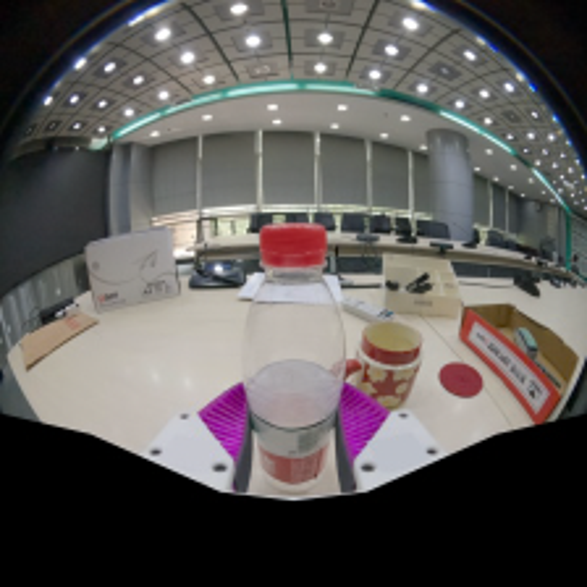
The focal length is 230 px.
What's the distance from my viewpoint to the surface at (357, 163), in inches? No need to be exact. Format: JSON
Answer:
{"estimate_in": 192}
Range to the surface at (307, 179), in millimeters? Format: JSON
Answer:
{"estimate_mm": 4881}
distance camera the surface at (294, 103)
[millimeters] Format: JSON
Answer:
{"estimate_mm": 2872}
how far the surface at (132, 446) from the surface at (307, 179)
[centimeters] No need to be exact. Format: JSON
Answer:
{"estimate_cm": 551}
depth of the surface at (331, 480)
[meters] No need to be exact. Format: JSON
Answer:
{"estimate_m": 0.16}
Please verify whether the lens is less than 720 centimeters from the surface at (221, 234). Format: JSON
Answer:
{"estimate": true}
